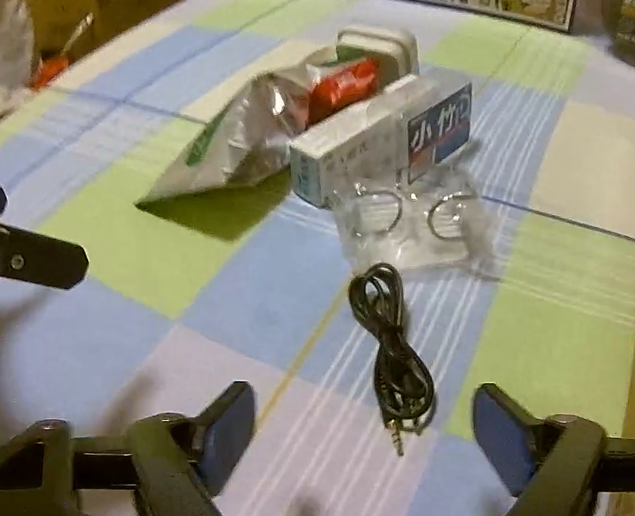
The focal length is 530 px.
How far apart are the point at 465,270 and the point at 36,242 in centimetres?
21.6

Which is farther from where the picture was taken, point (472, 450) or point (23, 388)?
point (23, 388)

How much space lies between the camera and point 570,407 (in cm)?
22.0

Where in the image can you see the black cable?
[394, 335]

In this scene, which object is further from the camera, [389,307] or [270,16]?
[270,16]

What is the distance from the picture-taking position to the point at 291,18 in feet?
1.88

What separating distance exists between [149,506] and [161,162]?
0.34 metres

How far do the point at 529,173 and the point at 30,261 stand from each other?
0.31 meters

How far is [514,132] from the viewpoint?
387mm

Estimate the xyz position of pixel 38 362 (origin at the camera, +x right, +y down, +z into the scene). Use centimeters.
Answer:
(-14.9, 5.5, 25.3)

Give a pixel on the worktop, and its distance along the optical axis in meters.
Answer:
(78, 342), 0.263 meters

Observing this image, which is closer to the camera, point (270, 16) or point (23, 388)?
point (23, 388)

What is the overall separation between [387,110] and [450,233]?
0.10m

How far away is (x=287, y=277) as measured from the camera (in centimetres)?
29.1

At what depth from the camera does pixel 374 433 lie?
0.721 ft

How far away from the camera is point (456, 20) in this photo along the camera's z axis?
56.1 cm

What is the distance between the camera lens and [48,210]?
34.8 centimetres

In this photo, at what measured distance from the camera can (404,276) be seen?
0.29 metres

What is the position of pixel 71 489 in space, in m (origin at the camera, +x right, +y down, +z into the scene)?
(-0.037, 0.033, 0.067)
